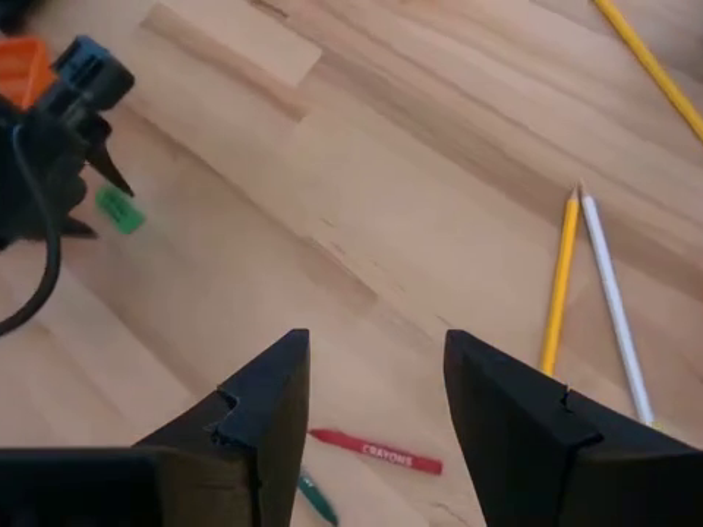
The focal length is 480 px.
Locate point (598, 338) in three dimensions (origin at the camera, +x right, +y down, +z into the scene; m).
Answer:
(0.155, 0.048, 0.302)

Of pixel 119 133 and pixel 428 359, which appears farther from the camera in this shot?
pixel 119 133

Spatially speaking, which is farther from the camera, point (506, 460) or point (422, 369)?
point (422, 369)

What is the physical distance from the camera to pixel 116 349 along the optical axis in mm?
359

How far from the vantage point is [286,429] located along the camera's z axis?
7.7cm

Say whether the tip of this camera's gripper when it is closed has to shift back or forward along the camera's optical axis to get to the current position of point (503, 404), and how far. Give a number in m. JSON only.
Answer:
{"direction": "back", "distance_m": 0.031}

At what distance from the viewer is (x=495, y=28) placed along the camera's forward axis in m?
0.373

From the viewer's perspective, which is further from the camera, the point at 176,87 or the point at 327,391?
the point at 176,87

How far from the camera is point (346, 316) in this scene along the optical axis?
0.334 m

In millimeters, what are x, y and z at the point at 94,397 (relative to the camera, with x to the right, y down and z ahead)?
(-195, 101, 352)

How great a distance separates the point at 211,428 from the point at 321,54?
0.387 meters

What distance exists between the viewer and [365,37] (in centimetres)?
39.2

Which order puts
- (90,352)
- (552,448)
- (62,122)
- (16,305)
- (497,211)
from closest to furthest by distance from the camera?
(552,448) < (62,122) < (497,211) < (90,352) < (16,305)

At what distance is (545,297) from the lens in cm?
31.4

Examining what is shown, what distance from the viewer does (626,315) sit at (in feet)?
0.994

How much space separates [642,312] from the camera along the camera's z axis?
0.992ft

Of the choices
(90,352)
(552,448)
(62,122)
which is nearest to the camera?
(552,448)

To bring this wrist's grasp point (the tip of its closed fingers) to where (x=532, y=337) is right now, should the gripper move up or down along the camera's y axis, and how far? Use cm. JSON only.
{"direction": "down", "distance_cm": 2.9}

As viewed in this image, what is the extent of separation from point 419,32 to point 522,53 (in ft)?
0.268

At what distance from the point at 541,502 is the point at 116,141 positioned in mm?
438

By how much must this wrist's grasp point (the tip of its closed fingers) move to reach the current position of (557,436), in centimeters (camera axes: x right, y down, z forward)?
(2.0, 0.4, -4.6)

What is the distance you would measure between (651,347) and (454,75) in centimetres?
23.5

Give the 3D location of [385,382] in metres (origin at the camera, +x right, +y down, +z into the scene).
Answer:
(0.023, 0.080, 0.317)

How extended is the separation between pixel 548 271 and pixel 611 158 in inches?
3.62

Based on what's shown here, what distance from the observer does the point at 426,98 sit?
367 mm

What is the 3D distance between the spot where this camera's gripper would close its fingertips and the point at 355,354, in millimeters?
221

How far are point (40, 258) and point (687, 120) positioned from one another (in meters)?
0.505
